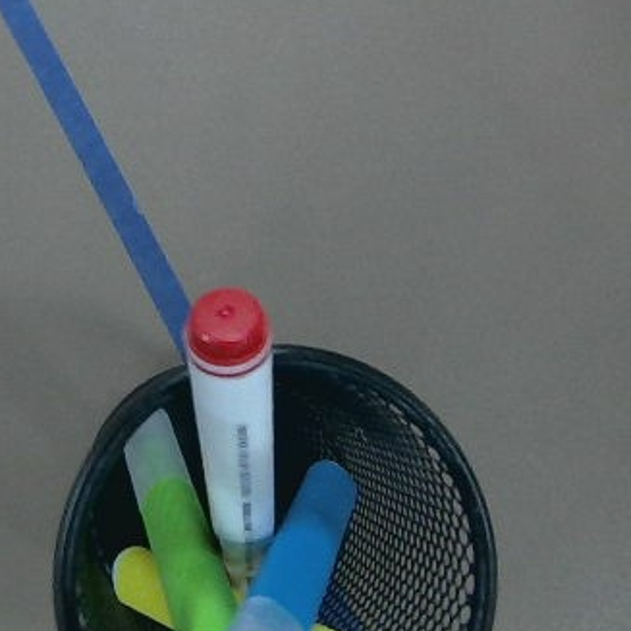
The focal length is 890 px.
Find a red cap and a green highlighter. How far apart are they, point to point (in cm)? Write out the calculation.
Red cap: at (226, 325), depth ≈ 15.4 cm
Green highlighter: at (201, 601), depth ≈ 18.8 cm
Gap in the image plane ≈ 6.3 cm
Depth gap = 18.8 - 15.4 = 3.4 cm
Total distance = sqrt(gap in the image plane^2 + depth gap^2) = sqrt(6.3^2 + 3.4^2) = 7.2 cm
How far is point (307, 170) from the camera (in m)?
0.29
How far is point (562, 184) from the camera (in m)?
0.30
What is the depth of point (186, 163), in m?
0.29
